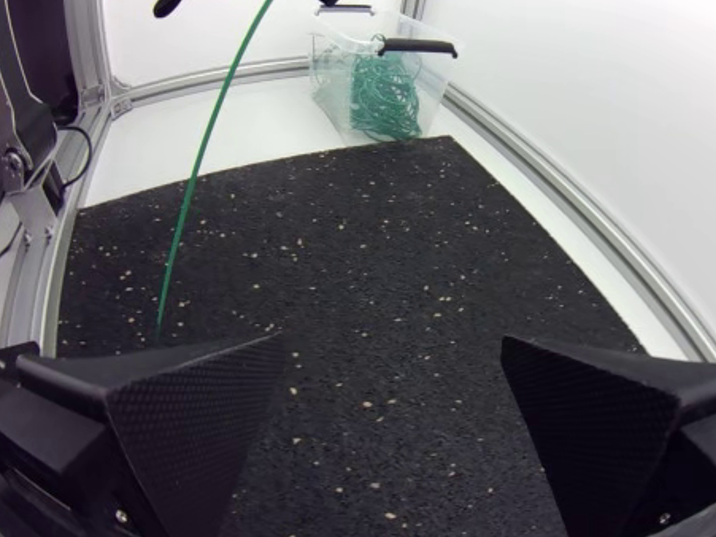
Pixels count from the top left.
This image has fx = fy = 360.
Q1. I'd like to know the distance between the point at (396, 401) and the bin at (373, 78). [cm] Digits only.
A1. 40.7

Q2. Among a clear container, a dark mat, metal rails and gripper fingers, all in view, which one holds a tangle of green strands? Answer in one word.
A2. Container

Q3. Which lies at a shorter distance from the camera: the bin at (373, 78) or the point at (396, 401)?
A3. point at (396, 401)

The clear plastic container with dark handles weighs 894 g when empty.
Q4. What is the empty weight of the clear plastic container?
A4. The clear plastic container weighs 894 g when empty.

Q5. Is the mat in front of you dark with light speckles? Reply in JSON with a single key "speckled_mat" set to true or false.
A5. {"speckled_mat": true}

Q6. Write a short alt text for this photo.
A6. Robot gripper above a speckled black mat

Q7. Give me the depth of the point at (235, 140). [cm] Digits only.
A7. 52.7

